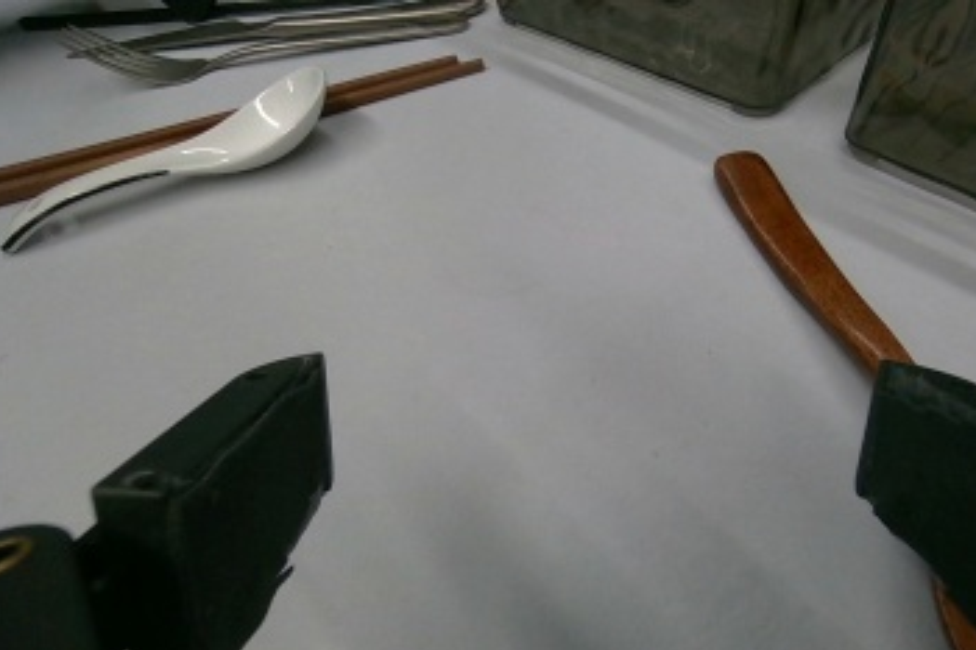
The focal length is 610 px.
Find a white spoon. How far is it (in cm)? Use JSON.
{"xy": [269, 126], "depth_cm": 22.8}
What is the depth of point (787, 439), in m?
0.137
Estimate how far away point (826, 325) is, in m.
0.151
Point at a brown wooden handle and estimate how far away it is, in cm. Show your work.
Pixel: (784, 241)
Edge pixels: (786, 280), (824, 252)
Apparent span = √((824 - 786)² + (280 - 252)²) = 47 px
Physical span ≈ 1.3 cm
Distance from the camera = focal length · physical span / apparent span = 610 · 1.3 / 47 = 16.9 cm
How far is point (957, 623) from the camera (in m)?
0.107
